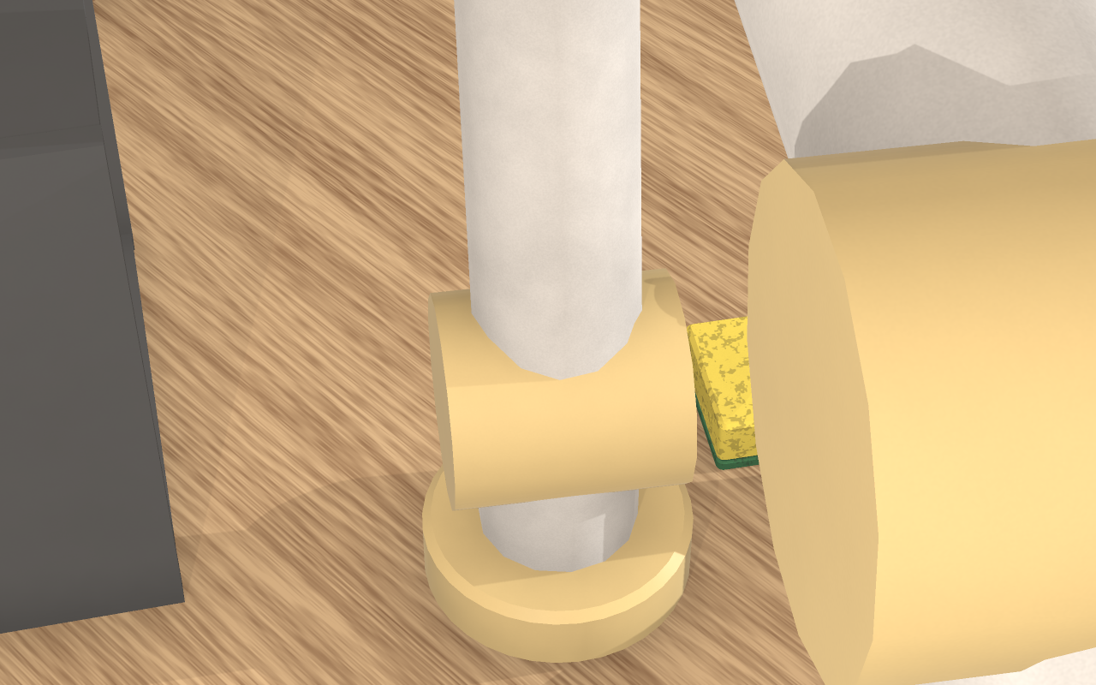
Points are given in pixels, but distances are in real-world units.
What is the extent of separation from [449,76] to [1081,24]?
0.89m

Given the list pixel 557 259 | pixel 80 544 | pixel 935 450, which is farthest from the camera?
pixel 80 544

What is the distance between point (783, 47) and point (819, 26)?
0.01 m

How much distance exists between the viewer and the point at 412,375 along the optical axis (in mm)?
1116

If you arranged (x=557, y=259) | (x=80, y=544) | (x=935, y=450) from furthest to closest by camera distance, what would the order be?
(x=80, y=544) → (x=557, y=259) → (x=935, y=450)

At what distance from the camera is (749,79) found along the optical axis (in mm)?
1272

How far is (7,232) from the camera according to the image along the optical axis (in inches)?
33.38

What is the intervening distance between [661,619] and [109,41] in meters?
0.50

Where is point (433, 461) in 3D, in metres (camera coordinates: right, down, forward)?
(-0.053, 0.055, 1.078)

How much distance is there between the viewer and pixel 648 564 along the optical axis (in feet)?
3.25

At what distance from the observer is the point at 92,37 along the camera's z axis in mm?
1077

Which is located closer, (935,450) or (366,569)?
(935,450)

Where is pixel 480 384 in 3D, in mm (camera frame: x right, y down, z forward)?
(-26, 17, 908)

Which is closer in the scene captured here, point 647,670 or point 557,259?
point 557,259

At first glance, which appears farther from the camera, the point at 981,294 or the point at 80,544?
the point at 80,544

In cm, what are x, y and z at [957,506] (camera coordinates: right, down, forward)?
(6.2, 2.5, 35.0)

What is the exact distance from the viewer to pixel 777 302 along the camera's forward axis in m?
0.40

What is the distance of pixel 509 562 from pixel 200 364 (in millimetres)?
216

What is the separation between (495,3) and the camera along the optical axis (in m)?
0.83

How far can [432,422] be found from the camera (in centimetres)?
109.5

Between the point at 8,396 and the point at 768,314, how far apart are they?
555 millimetres

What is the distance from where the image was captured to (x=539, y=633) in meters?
0.98

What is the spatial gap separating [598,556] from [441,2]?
44.4 cm
